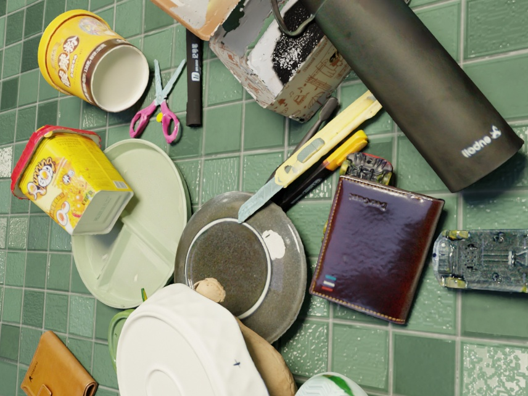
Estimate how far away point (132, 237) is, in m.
0.756
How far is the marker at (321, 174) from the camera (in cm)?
59.5
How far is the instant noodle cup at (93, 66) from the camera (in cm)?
77.3
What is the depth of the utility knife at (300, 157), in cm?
58.5
